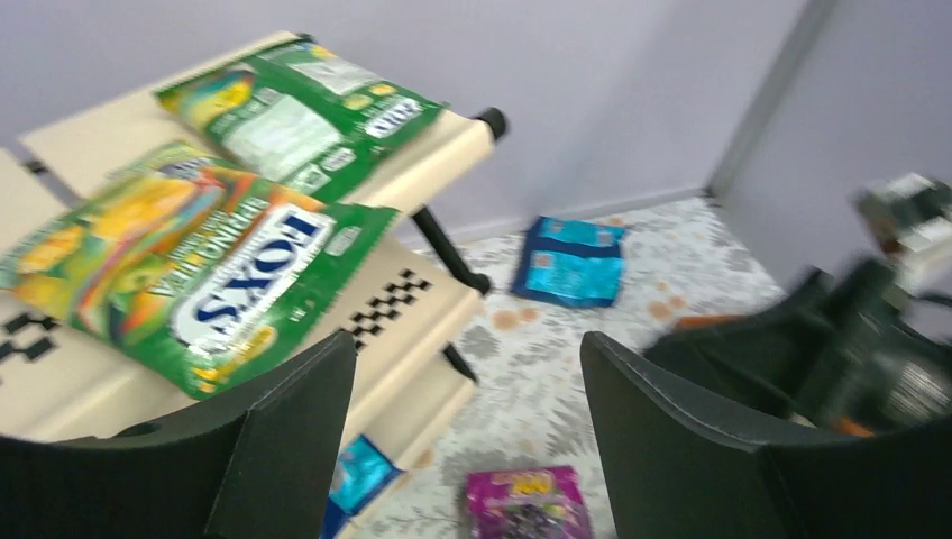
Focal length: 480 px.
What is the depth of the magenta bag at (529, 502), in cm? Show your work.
True size ≈ 13.3 cm
Opposite edges: (467, 502), (583, 502)
Size in pixels = 583 − 467 = 116 px
Distance = focal length × true size / size in pixels = 480 × 13.3 / 116 = 55.0 cm
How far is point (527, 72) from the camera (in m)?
0.70
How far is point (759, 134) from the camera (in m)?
0.92
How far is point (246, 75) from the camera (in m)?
0.35
